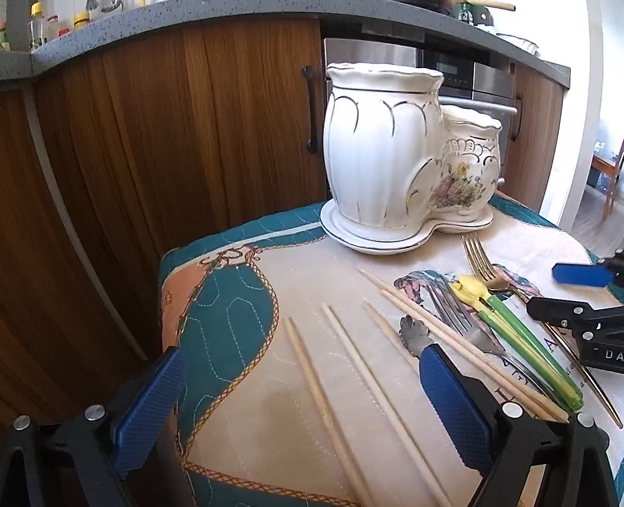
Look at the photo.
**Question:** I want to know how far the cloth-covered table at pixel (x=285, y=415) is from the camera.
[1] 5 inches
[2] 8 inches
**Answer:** 1

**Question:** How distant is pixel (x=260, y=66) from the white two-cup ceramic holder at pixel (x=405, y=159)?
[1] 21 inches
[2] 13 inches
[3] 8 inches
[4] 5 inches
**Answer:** 2

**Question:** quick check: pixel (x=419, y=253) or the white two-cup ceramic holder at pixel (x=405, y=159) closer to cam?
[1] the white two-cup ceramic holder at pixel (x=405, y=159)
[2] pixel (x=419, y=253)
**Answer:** 1

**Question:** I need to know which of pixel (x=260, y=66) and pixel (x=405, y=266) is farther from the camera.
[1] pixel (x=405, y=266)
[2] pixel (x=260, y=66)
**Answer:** 2

